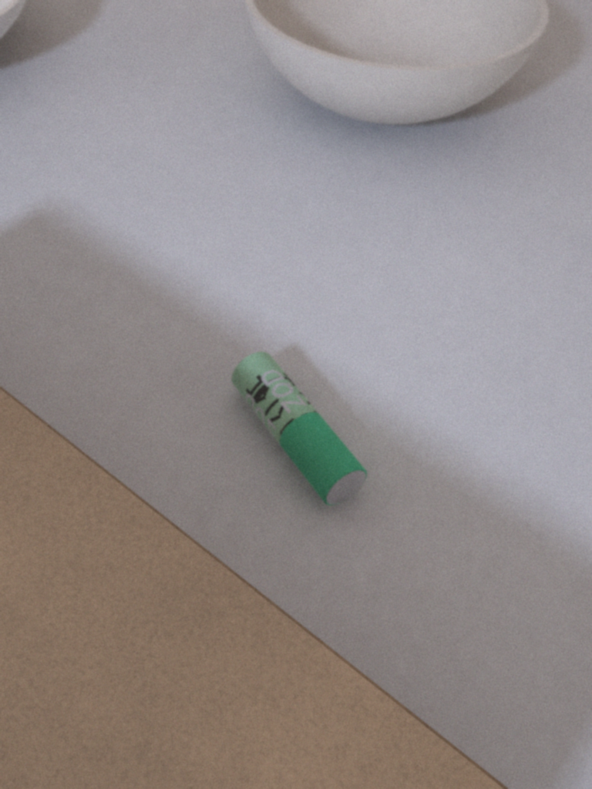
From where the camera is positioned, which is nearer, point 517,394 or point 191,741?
point 191,741

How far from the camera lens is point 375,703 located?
12.5 cm

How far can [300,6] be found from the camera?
1.217ft

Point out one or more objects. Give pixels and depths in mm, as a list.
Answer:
- bowl (398,45): 384 mm

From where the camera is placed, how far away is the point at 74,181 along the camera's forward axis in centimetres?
31.2

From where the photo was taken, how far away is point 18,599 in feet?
0.439

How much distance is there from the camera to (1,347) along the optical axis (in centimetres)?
25.4

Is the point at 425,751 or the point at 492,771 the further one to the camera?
the point at 492,771

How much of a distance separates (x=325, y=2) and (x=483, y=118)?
0.097 meters

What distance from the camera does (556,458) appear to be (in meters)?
0.234

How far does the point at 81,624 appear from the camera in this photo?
0.431 ft

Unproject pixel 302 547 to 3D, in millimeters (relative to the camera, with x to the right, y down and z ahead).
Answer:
(2, 40, 212)

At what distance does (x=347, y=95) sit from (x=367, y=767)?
25.7 cm

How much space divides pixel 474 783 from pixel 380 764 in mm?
14

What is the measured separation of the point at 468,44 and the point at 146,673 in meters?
0.336

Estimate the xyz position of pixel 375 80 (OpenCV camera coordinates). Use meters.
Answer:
(0.029, -0.117, 0.299)

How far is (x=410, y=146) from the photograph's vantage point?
33.7 cm
